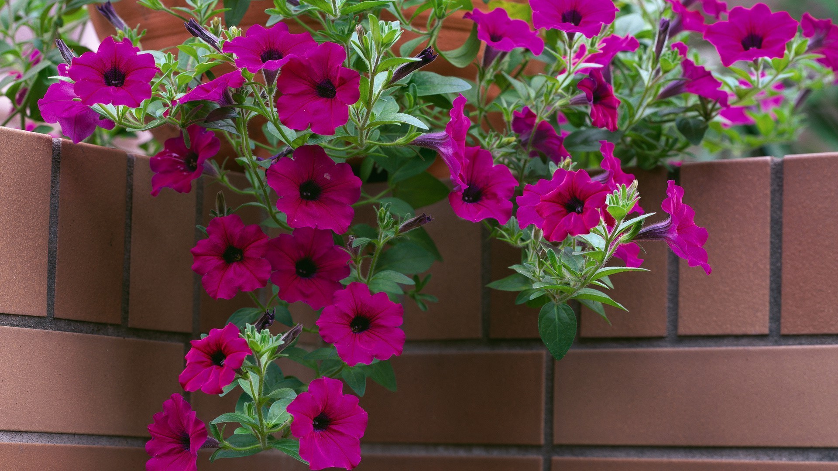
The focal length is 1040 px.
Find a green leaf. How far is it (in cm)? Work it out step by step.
Pixel: (436, 84)
Opposite edges: (409, 82), (469, 87)
Apparent size = sqrt((469 - 409)**2 + (87 - 82)**2) = 60 px
True size ~ 4.9 cm
Distance = focal length * true size / apparent size = 1040 * 4.9 / 60 = 84.9 cm
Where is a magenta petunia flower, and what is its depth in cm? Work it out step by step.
Pixel: (314, 189)
Opposite edges: (274, 162), (354, 215)
Apparent size = sqrt((354 - 274)**2 + (215 - 162)**2) = 96 px
True size ~ 7.0 cm
Distance = focal length * true size / apparent size = 1040 * 7.0 / 96 = 75.8 cm
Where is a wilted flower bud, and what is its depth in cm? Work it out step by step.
Pixel: (414, 64)
Opposite edges: (389, 81), (433, 51)
Apparent size = sqrt((433 - 389)**2 + (81 - 51)**2) = 53 px
True size ~ 3.7 cm
Distance = focal length * true size / apparent size = 1040 * 3.7 / 53 = 72.6 cm
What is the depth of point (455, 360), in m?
0.942
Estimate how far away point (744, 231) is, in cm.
88.4
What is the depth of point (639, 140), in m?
0.922
